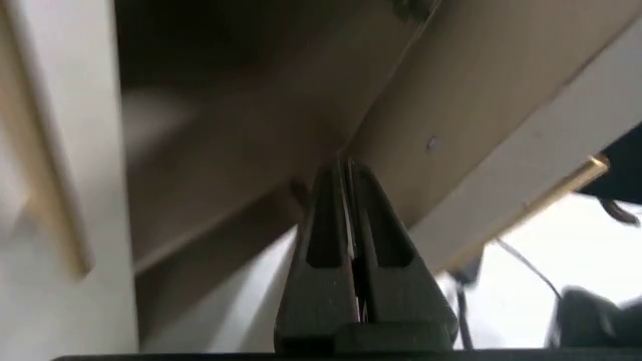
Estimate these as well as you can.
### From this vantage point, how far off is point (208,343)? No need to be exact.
It's 673 mm away.

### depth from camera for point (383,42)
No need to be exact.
That's 630 mm.

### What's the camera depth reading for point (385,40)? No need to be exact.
Approximately 629 mm.

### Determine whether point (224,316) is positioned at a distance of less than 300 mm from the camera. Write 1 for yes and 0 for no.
0

